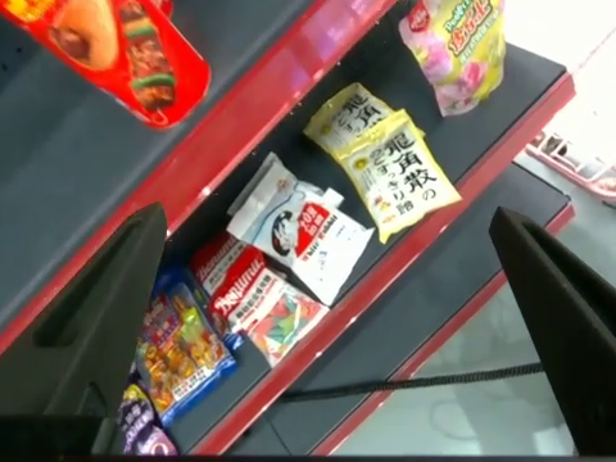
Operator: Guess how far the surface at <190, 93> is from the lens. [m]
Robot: 0.295 metres
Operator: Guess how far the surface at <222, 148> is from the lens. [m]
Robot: 0.312 metres
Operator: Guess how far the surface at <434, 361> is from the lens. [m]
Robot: 1.011 metres
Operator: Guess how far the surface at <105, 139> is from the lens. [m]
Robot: 0.339 metres
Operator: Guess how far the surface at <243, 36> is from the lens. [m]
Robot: 0.305 metres
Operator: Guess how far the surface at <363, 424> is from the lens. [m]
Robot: 1.023 metres
